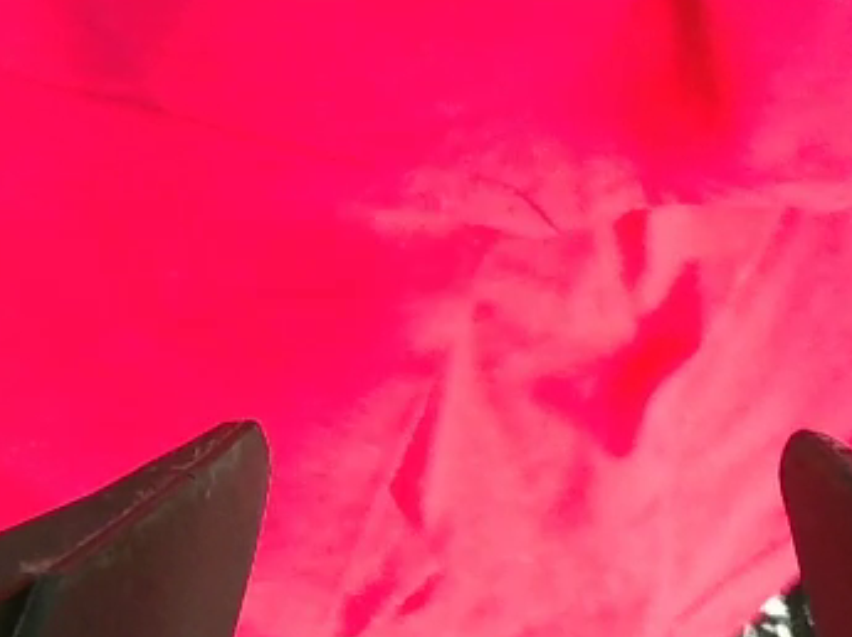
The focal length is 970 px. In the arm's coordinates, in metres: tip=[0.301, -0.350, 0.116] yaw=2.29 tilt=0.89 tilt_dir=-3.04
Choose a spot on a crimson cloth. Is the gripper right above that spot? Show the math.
Crimson cloth: at (426, 97)
Spot straight below the gripper: (303, 351)
Offset right in the image ≈ 0.030 m
Offset up in the image ≈ 0.057 m
Image right, in the arm's axes = (cos(yaw), sin(yaw)) = (cos(2.29), sin(2.29)) = (-0.659, 0.752)
Image up, in the arm's axes = (-sin(yaw), cos(yaw)) = (-0.752, -0.659)
Move = offset right · image right + offset up · image up = 0.030 · (-0.659, 0.752) + 0.057 · (-0.752, -0.659) = (-0.063, -0.015) m
Target = tip + move = (0.301, -0.350) + (-0.063, -0.015) = (0.238, -0.365) m
Distance to move = √((-0.063)² + (-0.015)²) = 0.065 m
Lined up (within 0.02 m)? 0.065 ≥ 0.02, so no
